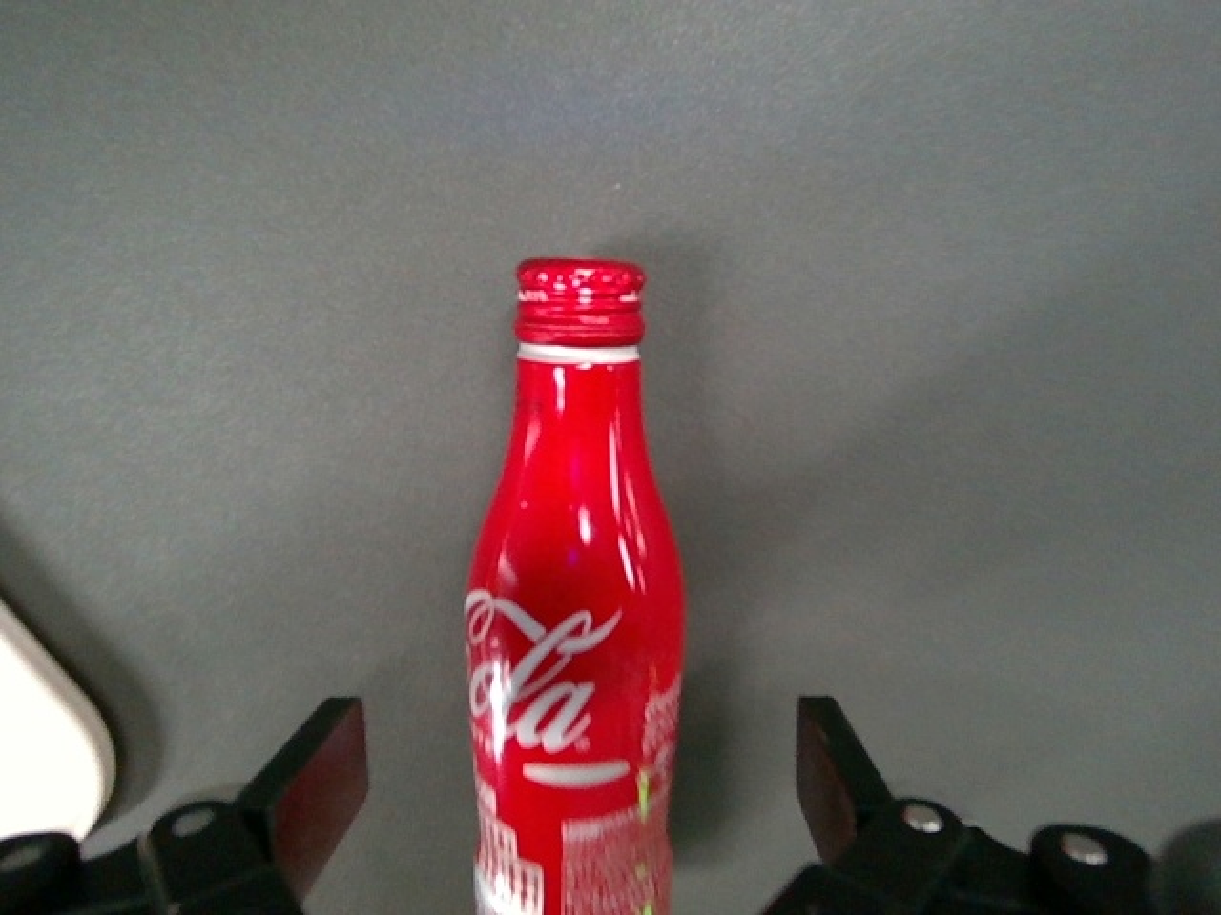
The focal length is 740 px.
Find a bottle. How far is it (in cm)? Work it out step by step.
Location: (575, 595)
Endpoints: (470, 587), (682, 587)
Size in the image = 682 - 470 = 212 px
Physical size: about 4.5 cm
Distance = focal length * physical size / size in the image = 740 * 4.5 / 212 = 15.7 cm
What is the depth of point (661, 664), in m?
0.155
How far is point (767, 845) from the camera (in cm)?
21.4
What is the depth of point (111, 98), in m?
0.166
